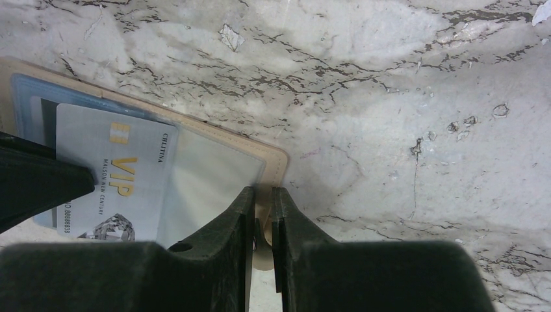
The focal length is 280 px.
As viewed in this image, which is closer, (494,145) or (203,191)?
(494,145)

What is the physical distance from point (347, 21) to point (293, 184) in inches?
3.18

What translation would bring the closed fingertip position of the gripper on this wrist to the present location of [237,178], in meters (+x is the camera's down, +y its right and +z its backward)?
(-0.007, -0.015, -0.003)

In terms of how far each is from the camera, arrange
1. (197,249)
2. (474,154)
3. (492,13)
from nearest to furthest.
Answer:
(197,249) < (492,13) < (474,154)

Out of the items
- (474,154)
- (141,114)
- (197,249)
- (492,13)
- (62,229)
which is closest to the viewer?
(197,249)

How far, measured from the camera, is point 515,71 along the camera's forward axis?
0.369 ft

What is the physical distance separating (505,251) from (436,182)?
2.16 inches

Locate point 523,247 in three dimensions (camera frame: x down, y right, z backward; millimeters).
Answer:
(46, 124, -141)

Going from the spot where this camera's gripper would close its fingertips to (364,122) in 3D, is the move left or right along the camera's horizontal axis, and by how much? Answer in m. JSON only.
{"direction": "right", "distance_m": 0.047}

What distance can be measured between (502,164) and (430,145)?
0.033 m

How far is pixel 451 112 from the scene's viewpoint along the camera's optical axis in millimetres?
122

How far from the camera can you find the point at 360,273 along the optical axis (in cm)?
3.1

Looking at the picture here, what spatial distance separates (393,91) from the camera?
12.3cm

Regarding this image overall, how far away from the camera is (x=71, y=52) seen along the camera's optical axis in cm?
14.2

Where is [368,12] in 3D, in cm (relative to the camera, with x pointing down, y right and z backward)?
(-5.9, 3.7, -11.4)

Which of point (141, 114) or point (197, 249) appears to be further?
point (141, 114)

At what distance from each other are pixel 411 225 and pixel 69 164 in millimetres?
178

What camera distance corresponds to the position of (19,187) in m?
0.123

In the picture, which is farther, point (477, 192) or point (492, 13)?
point (477, 192)

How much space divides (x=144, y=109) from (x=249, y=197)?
0.075m

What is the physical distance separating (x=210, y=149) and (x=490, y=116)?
131 mm

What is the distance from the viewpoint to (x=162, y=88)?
0.141 meters

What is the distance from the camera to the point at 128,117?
0.469 feet

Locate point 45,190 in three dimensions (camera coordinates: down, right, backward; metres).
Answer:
(0.015, -0.109, -0.131)

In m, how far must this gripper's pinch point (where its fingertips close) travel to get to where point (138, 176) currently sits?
0.070

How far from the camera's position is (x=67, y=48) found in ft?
0.465

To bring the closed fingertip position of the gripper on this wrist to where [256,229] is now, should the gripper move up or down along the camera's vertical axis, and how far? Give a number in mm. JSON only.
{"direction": "down", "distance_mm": 21}
